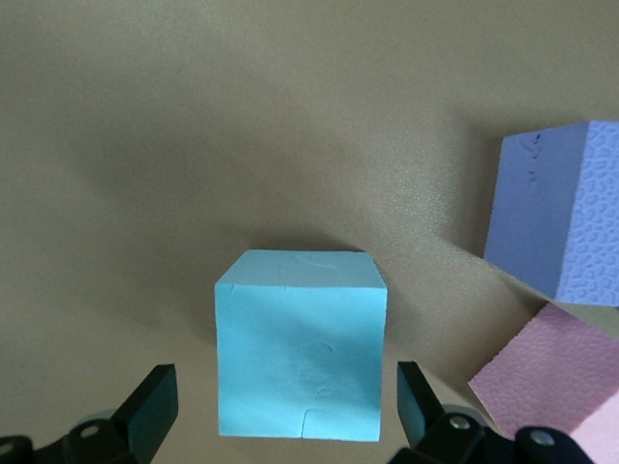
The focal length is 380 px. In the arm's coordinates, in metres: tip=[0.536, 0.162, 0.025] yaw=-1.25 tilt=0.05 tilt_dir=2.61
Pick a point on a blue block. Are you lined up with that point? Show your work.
Blue block: pixel (299, 343)
Where the gripper would land: (287, 369)
Offset right in the picture ≈ 0.008 m
Offset up in the picture ≈ 0.027 m
Picture right, in the arm's axes = (cos(yaw), sin(yaw)) = (cos(-1.25), sin(-1.25)) = (0.315, -0.949)
Picture up, in the arm's axes = (-sin(yaw), cos(yaw)) = (0.949, 0.315)
Move = offset right * picture right + offset up * picture up = 0.008 * (0.315, -0.949) + 0.027 * (0.949, 0.315) = (0.028, 0.001) m
Goal = tip + move = (0.536, 0.162) + (0.028, 0.001) = (0.564, 0.163) m
Distance to move = sqrt(0.028^2 + 0.001^2) = 0.028 m
Lined up (within 0.02 m)? 0.028 >= 0.02, so no
